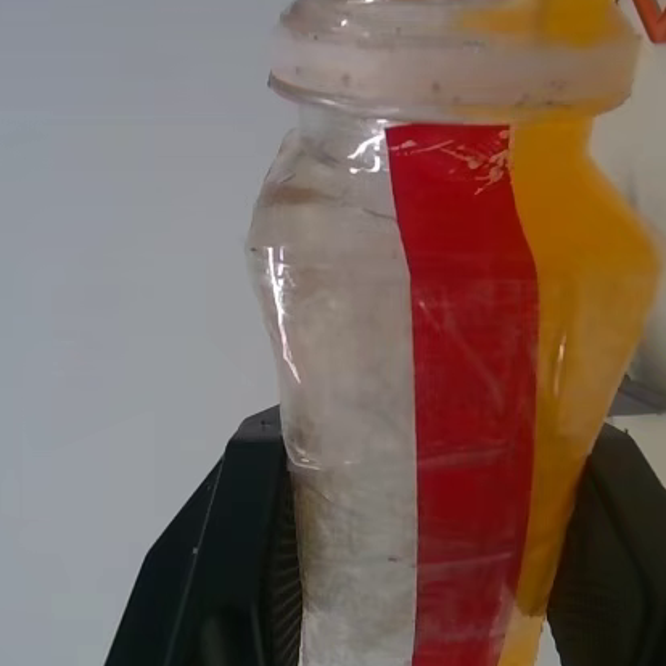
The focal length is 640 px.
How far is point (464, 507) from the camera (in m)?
0.07
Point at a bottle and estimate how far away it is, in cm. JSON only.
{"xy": [454, 274], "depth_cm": 6.0}
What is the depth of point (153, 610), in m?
0.06
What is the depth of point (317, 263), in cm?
6.3
